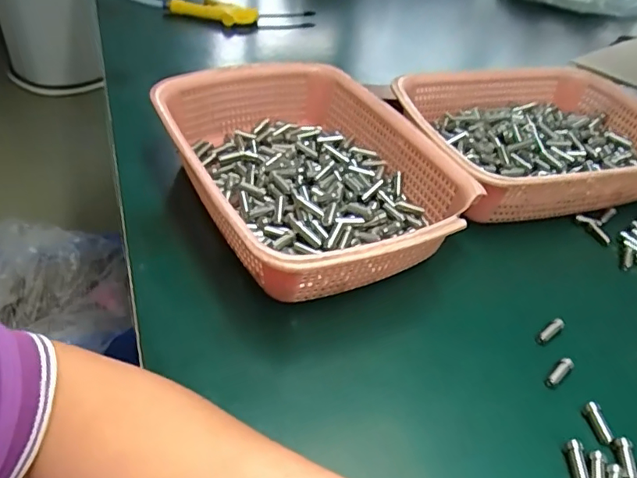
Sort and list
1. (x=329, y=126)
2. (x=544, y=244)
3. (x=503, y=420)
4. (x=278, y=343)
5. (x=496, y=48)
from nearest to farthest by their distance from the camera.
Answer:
(x=503, y=420), (x=278, y=343), (x=544, y=244), (x=329, y=126), (x=496, y=48)

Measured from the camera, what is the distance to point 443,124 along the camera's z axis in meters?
0.61

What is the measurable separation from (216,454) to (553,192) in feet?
1.28

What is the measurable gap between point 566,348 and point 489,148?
227 millimetres

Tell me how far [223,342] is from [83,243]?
3.018ft

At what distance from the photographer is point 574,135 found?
1.859 ft

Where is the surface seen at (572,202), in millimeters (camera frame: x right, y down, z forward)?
(254, -36, 519)

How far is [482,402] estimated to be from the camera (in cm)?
36.6

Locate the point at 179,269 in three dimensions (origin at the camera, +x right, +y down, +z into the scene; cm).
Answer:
(-11.5, 2.5, 42.9)

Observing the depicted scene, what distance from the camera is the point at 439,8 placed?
1.19 m

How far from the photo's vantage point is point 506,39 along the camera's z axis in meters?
1.22

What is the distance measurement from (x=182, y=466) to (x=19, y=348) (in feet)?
0.34

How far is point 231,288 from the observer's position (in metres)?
0.42

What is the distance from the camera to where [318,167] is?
0.52m

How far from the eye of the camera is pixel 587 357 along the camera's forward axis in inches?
15.88

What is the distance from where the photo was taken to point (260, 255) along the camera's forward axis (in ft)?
1.15

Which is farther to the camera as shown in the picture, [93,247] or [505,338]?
[93,247]

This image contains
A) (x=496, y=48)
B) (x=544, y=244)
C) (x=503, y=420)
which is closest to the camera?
(x=503, y=420)

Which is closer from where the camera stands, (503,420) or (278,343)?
(503,420)

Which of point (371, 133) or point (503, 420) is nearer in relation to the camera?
point (503, 420)

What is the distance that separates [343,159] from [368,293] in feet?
0.51

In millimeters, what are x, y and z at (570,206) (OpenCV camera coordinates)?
(255, -33, 526)

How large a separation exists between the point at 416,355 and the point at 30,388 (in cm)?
25.1
